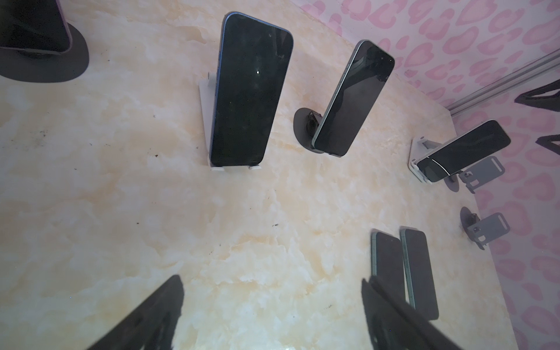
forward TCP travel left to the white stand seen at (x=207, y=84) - 241 mm
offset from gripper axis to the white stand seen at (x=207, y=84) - left by 89 mm, up by 71 mm
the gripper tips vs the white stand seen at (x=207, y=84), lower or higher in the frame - lower
